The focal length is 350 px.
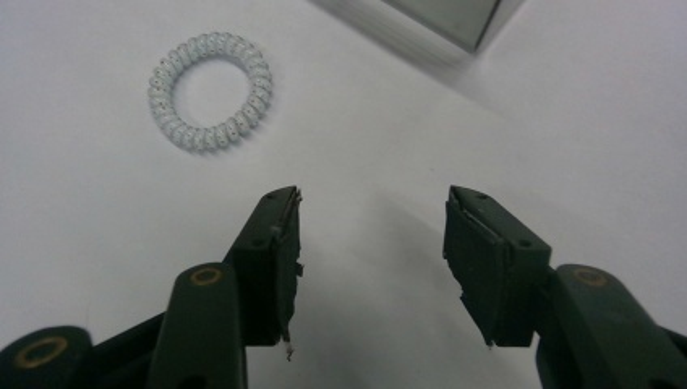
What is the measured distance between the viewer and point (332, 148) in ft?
0.47

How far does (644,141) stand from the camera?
13.3 cm

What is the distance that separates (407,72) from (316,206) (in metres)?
0.07

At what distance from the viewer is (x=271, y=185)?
0.14 m

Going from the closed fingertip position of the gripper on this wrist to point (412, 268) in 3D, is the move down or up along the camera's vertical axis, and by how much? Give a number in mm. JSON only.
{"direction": "down", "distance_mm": 21}

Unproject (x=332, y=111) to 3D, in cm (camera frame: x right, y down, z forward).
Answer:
(-0.4, -3.4, 14.6)

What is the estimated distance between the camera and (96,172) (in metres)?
0.15

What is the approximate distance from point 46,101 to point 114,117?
3.5cm

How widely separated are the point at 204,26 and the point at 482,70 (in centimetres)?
12.4

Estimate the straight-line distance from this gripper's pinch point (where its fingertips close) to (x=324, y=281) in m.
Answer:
0.04

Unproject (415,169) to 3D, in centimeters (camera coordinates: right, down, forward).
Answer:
(2.8, -1.0, 13.8)

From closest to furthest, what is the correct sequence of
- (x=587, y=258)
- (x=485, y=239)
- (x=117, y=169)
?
(x=485, y=239) → (x=587, y=258) → (x=117, y=169)

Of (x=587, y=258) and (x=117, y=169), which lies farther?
(x=117, y=169)

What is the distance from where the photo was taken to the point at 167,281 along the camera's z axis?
137mm

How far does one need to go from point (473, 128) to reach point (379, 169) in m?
0.04

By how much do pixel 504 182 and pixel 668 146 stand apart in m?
0.06

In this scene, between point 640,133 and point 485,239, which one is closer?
point 485,239

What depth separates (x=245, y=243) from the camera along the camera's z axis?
72mm

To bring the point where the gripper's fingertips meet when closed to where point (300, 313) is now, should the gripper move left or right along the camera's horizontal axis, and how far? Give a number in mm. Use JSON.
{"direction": "left", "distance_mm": 25}

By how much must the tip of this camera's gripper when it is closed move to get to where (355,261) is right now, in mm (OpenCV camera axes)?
(-4, 19, 20)

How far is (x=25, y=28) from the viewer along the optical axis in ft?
0.55

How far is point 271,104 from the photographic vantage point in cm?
14.9

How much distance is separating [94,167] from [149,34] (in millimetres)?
66

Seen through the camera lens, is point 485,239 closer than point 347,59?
Yes

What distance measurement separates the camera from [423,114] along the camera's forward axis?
0.14 m

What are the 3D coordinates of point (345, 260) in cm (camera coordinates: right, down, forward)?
(0.1, 2.5, 13.3)

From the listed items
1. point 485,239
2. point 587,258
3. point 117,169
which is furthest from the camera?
point 117,169
